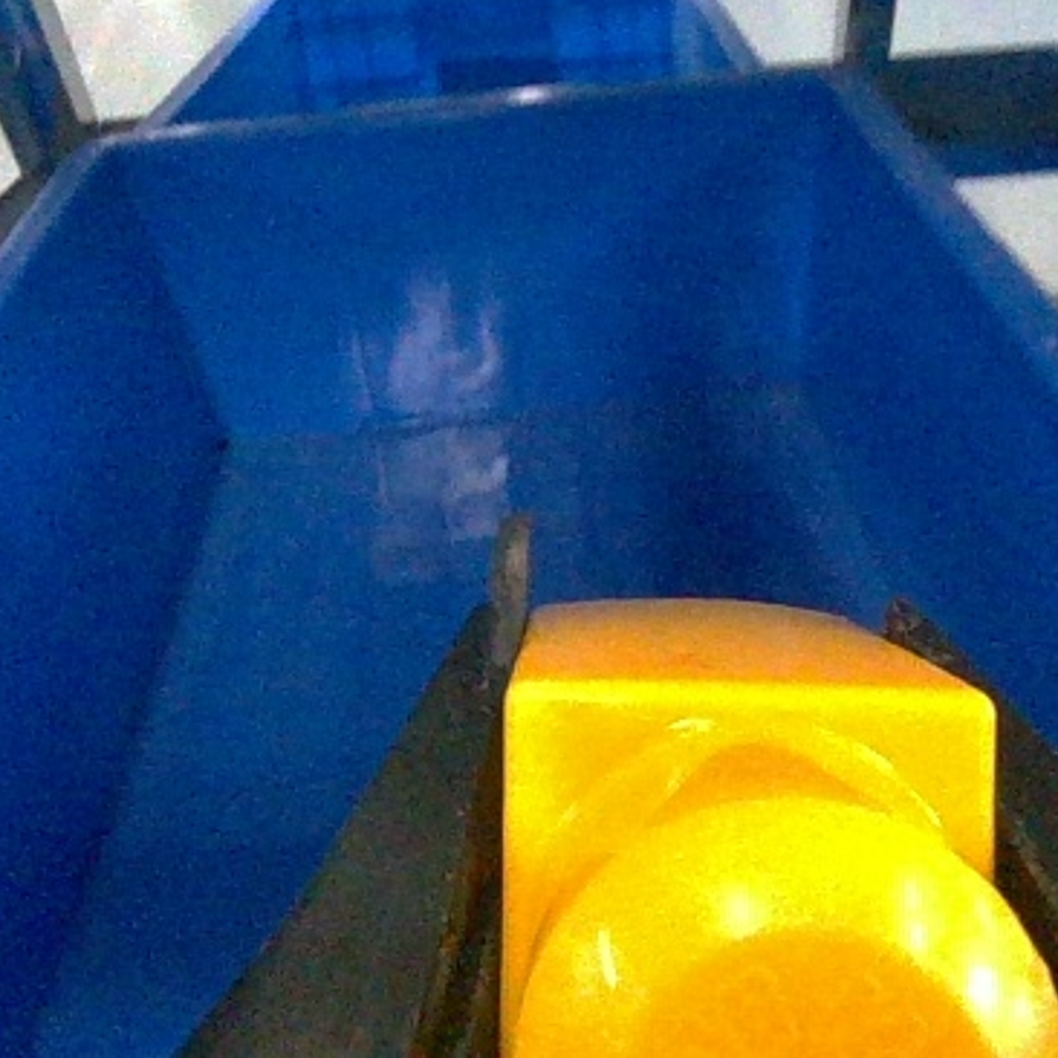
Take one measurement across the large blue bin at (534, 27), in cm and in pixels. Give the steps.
Physical size ~ 34.5 cm
Opposite edges: (206, 58), (721, 10)
Size in the image = sqrt((721 - 206)**2 + (58 - 10)**2) = 517 px
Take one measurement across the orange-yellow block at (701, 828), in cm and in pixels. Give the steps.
Physical size ~ 3.0 cm
Opposite edges: (507, 828), (992, 828)
Size in the image = 992 - 507 = 485 px
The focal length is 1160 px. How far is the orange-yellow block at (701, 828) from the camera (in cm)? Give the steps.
Depth = focal length * physical size / size in the image = 1160 * 3.0 / 485 = 7.2 cm
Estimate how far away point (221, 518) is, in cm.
56.8
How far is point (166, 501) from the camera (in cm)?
52.2
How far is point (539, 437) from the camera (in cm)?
59.4
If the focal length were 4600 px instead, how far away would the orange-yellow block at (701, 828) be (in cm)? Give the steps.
Depth = focal length * physical size / size in the image = 4600 * 3.0 / 485 = 28.5 cm
